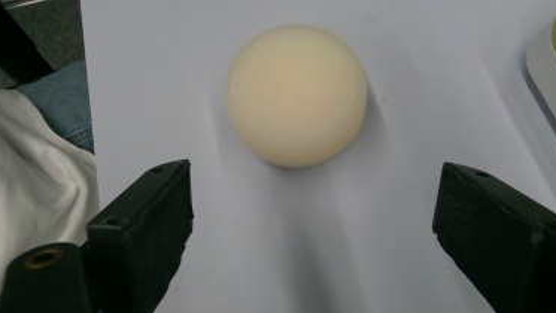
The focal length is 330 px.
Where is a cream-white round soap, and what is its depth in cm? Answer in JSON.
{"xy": [295, 96], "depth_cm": 13.8}
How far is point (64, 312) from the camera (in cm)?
4.5
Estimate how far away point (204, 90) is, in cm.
18.6
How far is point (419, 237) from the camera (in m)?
0.15
